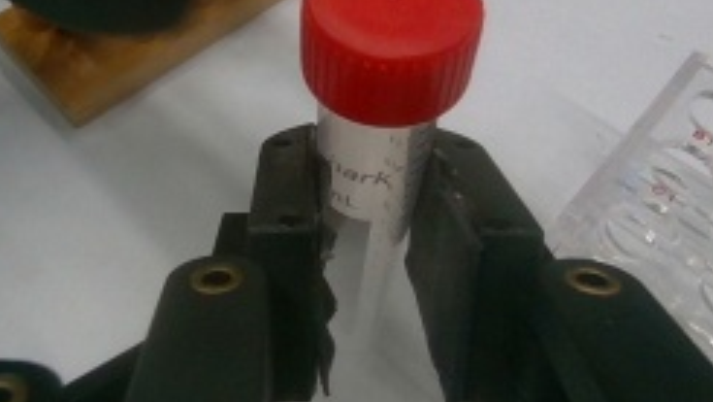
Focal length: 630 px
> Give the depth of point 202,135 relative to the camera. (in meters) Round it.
approximately 0.25 m
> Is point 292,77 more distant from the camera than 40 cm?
no
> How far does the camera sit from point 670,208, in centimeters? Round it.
approximately 16 cm
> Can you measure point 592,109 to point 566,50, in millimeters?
approximately 34 mm
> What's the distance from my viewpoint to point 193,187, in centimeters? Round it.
approximately 24 cm
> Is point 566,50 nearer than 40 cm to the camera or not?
yes
